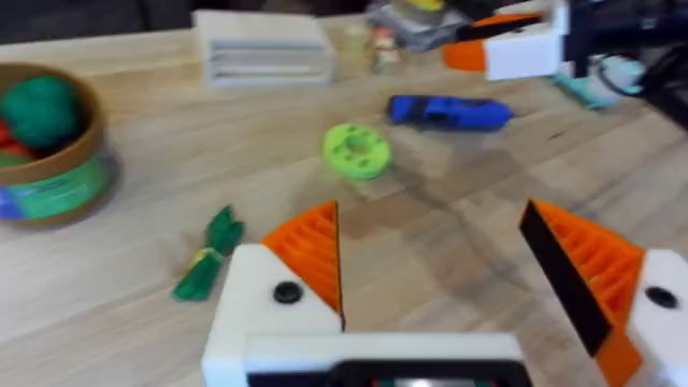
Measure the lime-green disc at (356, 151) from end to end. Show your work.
Real size ≈ 9.0 cm
Endpoints: (324, 151), (390, 151)
Size in pixels = 390 - 324 = 66 px
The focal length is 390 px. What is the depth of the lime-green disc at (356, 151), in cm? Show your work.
Depth = focal length · real size / size in pixels = 390 · 9.0 / 66 = 53.2 cm
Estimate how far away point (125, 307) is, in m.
0.347
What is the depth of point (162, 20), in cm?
212.6
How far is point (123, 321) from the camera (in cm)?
34.0
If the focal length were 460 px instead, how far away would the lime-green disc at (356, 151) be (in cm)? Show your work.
Depth = focal length · real size / size in pixels = 460 · 9.0 / 66 = 62.7 cm
